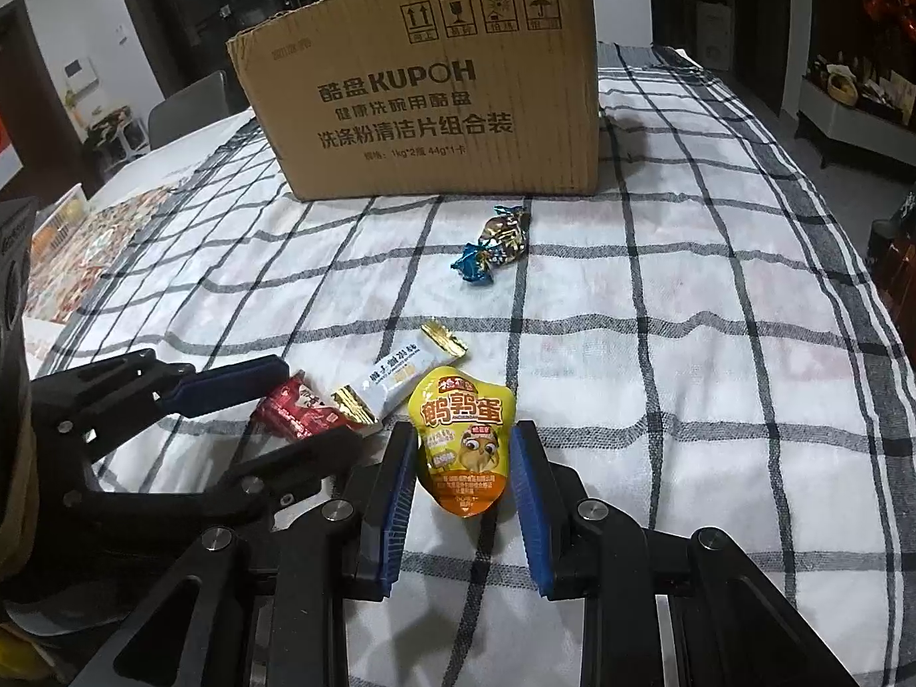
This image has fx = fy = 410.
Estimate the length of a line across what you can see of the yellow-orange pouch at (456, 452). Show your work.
Real size ≈ 4.4 cm
Opposite edges: (450, 513), (465, 373)
Size in pixels = sqrt((465 - 450)^2 + (513 - 373)^2) = 141 px
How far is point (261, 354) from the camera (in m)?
0.205
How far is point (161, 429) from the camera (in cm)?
18.2
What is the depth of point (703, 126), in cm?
28.4
